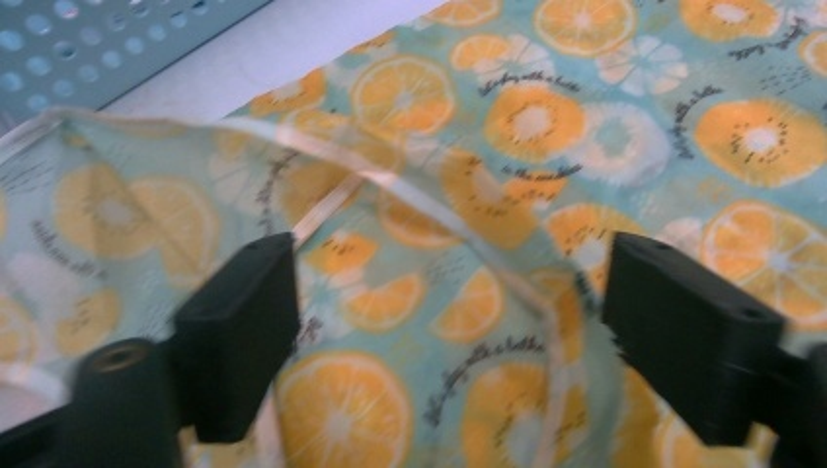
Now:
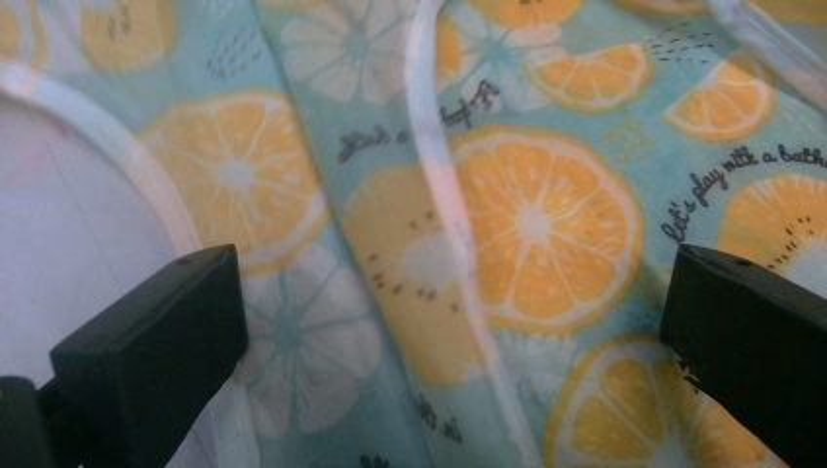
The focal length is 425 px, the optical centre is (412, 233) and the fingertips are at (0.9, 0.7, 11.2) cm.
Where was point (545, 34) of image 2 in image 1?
[352, 276]
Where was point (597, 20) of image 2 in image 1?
[390, 258]
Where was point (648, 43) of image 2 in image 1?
[423, 271]
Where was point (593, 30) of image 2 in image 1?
[387, 266]
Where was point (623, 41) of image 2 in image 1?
[406, 272]
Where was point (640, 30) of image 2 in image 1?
[418, 261]
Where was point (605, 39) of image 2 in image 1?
[394, 273]
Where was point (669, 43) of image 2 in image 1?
[436, 270]
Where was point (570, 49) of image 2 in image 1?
[370, 285]
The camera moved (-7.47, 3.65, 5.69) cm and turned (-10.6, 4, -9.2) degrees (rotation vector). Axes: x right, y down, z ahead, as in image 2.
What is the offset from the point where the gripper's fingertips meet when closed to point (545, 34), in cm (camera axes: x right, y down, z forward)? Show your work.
Same point in image 1: (352, 276)
Lens distortion: small
With the camera's turn undone = (352, 276) rotated by (10.6, -4, 9.2) degrees = (322, 185)
Shift in x = 322 - 545 = -223 px
Pixels from centre = 322 - 412 = -90 px
Depth = (focal length * move right - pixels from centre * move ahead) / shift = (425 * (-7.47) - (-90) * 5.69) / (-223) = (-3174.75 - (-512.1)) / (-223) = -2662.65 / (-223) = 11.9 cm
Right of the camera = (x - centre x) * depth / focal length = (545 - 412) * 11.9 / 425 = 3.7 cm
Down from the camera = (y - centre y) * depth / focal length = (34 - 233) * 11.9 / 425 = -5.6 cm
Offset = (right, down, depth) - fingertips = (3.7, -5.6, 11.9) - (0.9, 0.7, 11.2) = (2.8, -6.3, 0.7) cm
Between the fingers? no
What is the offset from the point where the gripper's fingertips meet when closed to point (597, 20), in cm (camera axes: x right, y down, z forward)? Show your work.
Same point in image 1: (390, 258)
Lens distortion: small
With the camera's turn undone = (390, 258) rotated by (10.6, -4, 9.2) degrees = (362, 173)
Shift in x = 362 - 597 = -235 px
Pixels from centre = 362 - 412 = -50 px
Depth = (focal length * move right - pixels from centre * move ahead) / shift = (425 * (-7.47) - (-50) * 5.69) / (-235) = (-3174.75 - (-284.5)) / (-235) = -2890.25 / (-235) = 12.3 cm
Right of the camera = (x - centre x) * depth / focal length = (597 - 412) * 12.3 / 425 = 5.4 cm
Down from the camera = (y - centre y) * depth / focal length = (20 - 233) * 12.3 / 425 = -6.2 cm
Offset = (right, down, depth) - fingertips = (5.4, -6.2, 12.3) - (0.9, 0.7, 11.2) = (4.5, -6.9, 1.1) cm
Between the fingers? no
